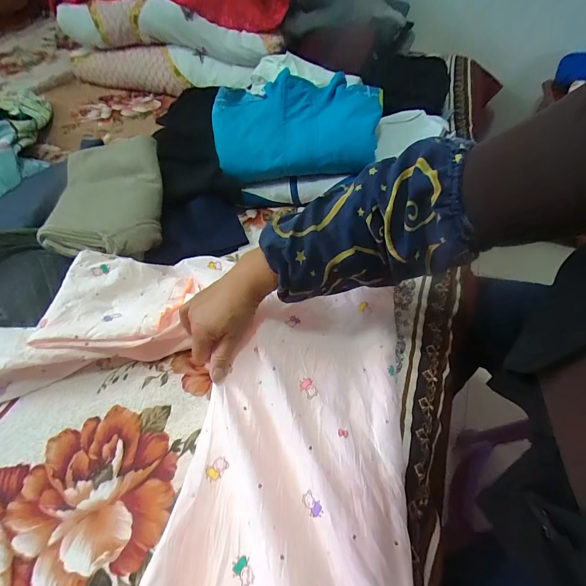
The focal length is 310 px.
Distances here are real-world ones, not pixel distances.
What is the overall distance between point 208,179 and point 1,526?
0.54m

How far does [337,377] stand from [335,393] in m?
0.02

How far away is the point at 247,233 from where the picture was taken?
596 mm

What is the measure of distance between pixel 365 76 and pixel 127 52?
26.24 inches

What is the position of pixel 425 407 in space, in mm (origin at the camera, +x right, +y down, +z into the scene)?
(168, 146, 397)

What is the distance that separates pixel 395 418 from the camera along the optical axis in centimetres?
36.3

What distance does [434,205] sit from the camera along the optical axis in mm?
268

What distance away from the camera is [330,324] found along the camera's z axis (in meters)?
0.43

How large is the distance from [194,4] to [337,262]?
84.1 cm

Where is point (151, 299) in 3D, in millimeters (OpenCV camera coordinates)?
(-205, 9, 456)

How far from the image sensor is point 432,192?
0.27 metres

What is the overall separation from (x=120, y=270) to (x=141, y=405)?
199 mm

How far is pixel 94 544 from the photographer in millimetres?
319

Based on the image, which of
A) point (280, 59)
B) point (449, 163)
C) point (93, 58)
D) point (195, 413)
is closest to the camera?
point (449, 163)

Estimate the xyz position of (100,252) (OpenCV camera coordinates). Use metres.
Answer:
(-0.297, -0.062, 0.487)

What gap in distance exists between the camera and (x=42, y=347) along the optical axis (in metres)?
0.39

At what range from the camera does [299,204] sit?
2.057 ft

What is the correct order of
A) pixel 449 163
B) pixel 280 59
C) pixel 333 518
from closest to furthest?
1. pixel 449 163
2. pixel 333 518
3. pixel 280 59

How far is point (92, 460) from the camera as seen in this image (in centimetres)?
36.4

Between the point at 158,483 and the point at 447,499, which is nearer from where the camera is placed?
the point at 158,483

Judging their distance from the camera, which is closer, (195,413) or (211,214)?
(195,413)

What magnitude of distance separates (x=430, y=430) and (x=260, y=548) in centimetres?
23.0

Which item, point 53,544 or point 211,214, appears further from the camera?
point 211,214
